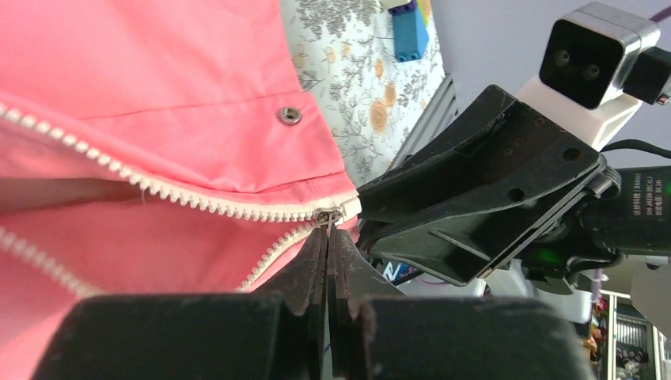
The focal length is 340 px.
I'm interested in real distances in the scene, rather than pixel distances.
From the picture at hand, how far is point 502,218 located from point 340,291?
0.137m

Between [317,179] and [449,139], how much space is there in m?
0.087

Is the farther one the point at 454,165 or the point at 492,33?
the point at 492,33

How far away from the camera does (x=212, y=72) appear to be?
169mm

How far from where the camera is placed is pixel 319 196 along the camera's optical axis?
0.491 ft

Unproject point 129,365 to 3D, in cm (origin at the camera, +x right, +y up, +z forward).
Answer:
(-1.8, -1.5, 2.9)

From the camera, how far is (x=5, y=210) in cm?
13.0

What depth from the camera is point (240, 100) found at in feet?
0.563

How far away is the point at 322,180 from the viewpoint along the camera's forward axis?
15.4 centimetres

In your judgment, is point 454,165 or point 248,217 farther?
point 454,165

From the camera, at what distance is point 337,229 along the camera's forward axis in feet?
0.452

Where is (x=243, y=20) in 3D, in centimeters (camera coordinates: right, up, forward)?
(-4.9, 9.1, 17.7)

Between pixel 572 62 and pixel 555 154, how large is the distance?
0.055m

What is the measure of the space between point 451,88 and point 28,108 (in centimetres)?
58.8

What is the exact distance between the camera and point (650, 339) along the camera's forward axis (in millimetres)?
3111

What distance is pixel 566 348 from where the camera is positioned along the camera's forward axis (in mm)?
30

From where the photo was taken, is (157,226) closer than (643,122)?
Yes

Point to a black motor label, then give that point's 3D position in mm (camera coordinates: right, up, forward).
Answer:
[651, 199], at (189, -3, 202)
